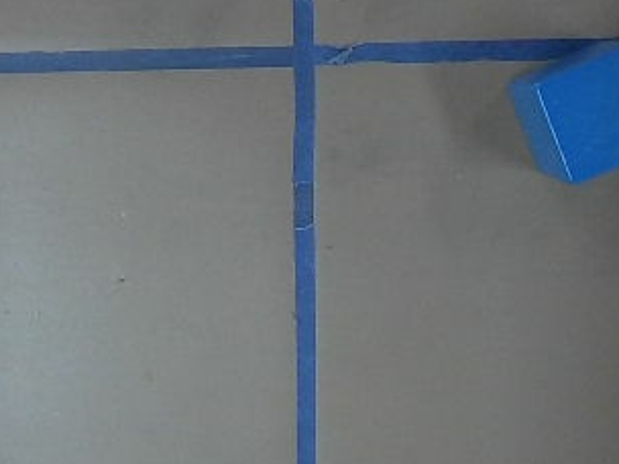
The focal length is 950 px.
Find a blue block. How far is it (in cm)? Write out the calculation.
Position in the image: (591, 110)
Endpoints: (571, 57), (614, 167)
Apparent span = sqrt((614 - 571)^2 + (167 - 57)^2) = 118 px
Physical span ≈ 5.2 cm
Depth = focal length * physical span / apparent span = 950 * 5.2 / 118 = 41.9 cm
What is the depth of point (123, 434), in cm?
50.0
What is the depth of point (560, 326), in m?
0.485
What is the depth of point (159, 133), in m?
0.467
